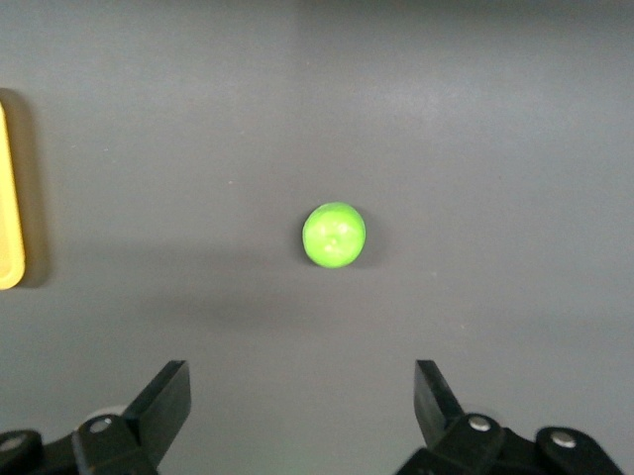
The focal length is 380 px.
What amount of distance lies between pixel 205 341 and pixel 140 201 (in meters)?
0.214

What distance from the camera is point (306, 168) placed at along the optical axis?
0.485 metres

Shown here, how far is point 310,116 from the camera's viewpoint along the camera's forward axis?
1.543 feet

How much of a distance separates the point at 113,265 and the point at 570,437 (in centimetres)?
55.3

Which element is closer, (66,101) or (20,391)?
(66,101)

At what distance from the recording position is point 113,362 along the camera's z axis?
560 mm

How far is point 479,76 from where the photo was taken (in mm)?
453

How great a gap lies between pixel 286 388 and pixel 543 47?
55.2 centimetres

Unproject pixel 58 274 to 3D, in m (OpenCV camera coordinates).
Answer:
(-0.365, 0.050, 0.532)

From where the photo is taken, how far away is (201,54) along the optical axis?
0.459 metres

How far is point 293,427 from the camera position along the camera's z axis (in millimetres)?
573

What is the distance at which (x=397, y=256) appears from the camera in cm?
50.6

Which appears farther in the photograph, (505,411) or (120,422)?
(505,411)

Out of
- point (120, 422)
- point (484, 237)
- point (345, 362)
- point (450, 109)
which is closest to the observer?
point (120, 422)

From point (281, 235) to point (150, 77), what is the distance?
253mm

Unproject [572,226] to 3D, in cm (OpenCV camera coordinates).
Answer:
(32.4, -1.7, 48.8)

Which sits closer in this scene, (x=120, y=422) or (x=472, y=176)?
(x=120, y=422)

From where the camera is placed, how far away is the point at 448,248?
501 mm

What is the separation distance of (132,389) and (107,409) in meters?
0.056

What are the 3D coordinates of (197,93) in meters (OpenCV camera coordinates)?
(-0.150, -0.179, 0.469)

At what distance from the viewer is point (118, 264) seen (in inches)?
20.66

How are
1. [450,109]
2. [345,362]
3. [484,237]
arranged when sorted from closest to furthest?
[450,109], [484,237], [345,362]

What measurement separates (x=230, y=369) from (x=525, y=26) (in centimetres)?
58.2
